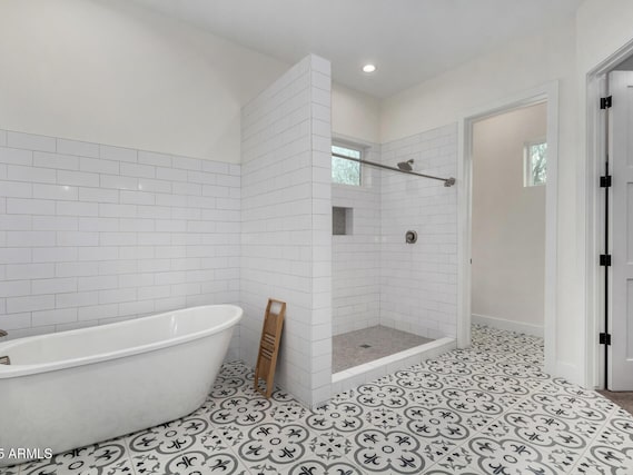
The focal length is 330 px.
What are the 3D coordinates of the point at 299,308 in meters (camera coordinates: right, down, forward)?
(-0.12, 0.52, 2.41)

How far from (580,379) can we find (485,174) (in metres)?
2.80

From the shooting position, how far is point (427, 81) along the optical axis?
12.4 feet

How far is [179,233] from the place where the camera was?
9.44 feet

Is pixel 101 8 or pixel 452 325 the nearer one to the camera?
pixel 101 8

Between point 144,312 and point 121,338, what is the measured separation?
33cm

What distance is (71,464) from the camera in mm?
1759

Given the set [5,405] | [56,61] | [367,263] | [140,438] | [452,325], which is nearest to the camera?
[5,405]

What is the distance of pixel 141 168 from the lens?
2700 millimetres

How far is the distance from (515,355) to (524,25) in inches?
121

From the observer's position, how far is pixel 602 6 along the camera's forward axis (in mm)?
2312

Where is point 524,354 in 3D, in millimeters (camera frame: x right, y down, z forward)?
(2116, 1186, 3223)

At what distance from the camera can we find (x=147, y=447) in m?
1.88

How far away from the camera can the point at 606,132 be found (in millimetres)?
2458

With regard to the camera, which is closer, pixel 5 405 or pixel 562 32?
pixel 5 405

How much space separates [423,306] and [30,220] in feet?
12.0

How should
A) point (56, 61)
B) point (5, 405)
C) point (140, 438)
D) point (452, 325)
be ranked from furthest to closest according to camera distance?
point (452, 325)
point (56, 61)
point (140, 438)
point (5, 405)

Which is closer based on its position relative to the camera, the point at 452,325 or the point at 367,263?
the point at 452,325

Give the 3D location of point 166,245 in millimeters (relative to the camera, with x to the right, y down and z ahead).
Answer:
(-1268, 66, 2814)

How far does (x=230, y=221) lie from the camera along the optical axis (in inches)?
125

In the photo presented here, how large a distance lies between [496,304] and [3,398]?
470 centimetres

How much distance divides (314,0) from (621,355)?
11.9ft

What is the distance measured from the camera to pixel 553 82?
8.93 ft
